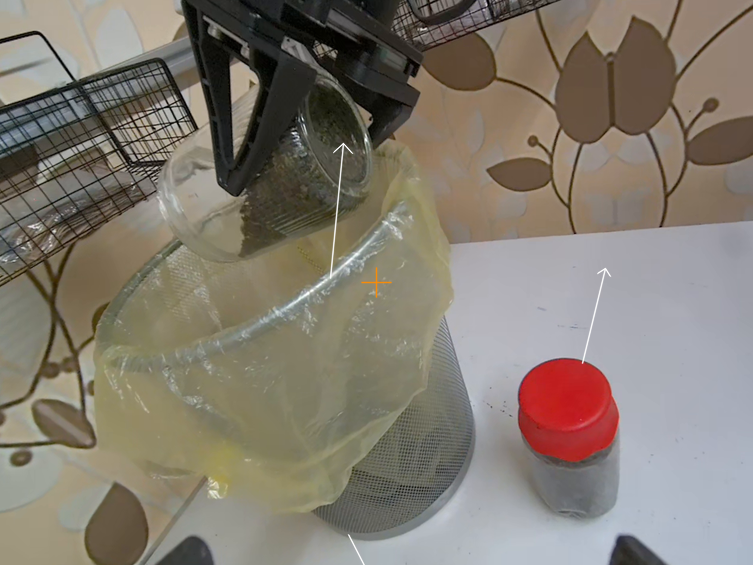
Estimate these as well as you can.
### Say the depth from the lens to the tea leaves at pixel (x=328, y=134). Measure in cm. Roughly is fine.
22 centimeters

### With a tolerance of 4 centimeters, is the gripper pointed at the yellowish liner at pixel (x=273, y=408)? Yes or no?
no

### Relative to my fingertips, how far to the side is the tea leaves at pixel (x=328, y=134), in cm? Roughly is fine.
left: 5 centimeters

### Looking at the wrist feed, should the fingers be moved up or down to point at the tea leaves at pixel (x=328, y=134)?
up

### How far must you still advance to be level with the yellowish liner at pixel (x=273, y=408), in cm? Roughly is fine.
12 centimeters

